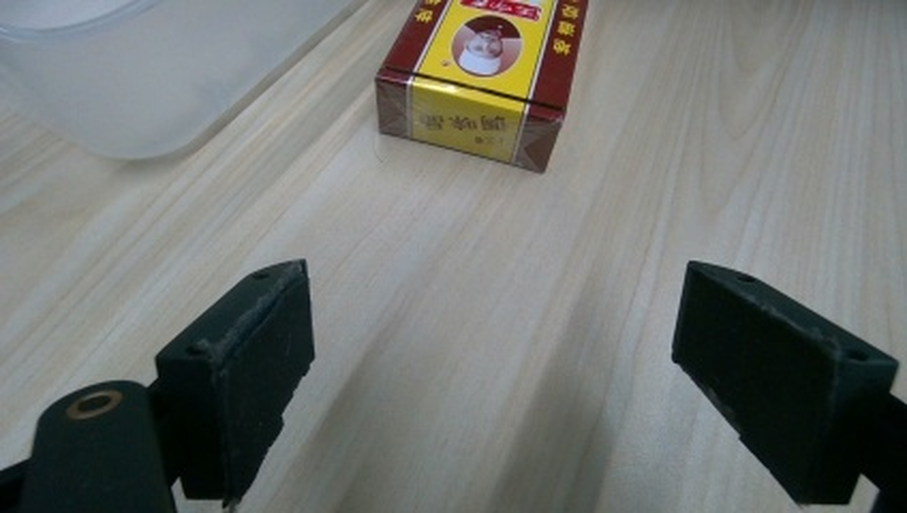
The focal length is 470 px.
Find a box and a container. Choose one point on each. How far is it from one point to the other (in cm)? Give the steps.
Box: at (473, 80), depth: about 14.3 cm
Container: at (127, 71), depth: about 11.1 cm
Difference in the image plane: about 8.5 cm
Depth difference = 14.3 - 11.1 = 3.2 cm
Total distance = sqrt(difference in the image plane^2 + depth difference^2) = sqrt(8.5^2 + 3.2^2) = 9.1 cm
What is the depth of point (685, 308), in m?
0.091
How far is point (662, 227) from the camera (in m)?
0.150
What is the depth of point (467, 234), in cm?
14.3
